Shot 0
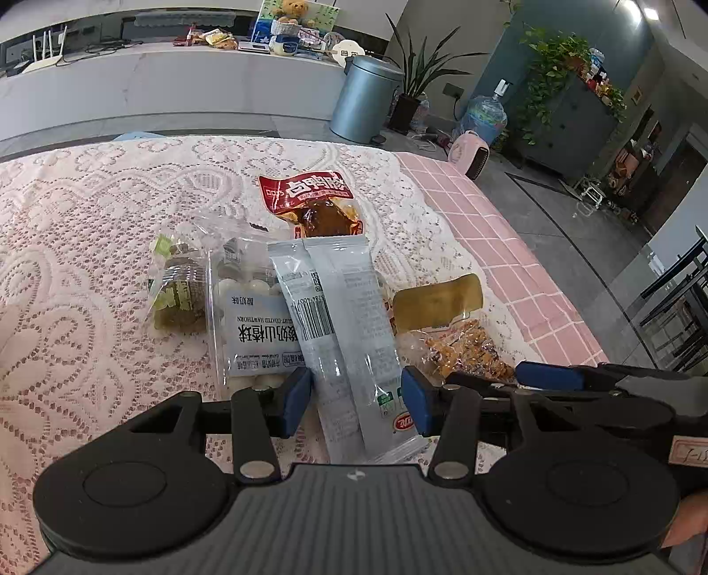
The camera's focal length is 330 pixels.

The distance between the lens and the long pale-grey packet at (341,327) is 17 cm.
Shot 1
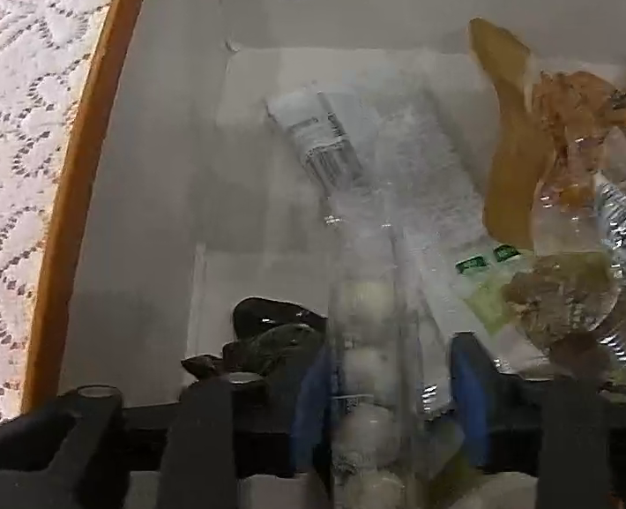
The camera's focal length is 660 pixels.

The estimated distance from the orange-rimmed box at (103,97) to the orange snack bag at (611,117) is 18 cm.
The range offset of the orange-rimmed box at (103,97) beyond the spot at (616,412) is 5 cm.
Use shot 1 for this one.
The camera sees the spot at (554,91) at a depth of 24 cm.
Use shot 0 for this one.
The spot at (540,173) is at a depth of 254 cm.
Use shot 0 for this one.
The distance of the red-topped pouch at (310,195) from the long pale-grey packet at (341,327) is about 9 cm.
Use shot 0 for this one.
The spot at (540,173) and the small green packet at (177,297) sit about 318 cm from each other.
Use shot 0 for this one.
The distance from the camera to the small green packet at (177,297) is 17 cm.
